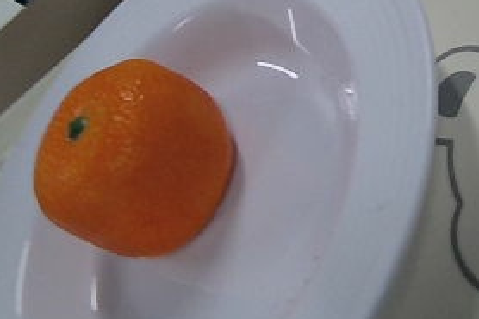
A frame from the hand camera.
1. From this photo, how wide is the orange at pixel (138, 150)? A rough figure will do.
It measures about 6 cm.
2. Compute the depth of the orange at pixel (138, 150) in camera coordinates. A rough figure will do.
The camera is 25 cm from the orange at pixel (138, 150).
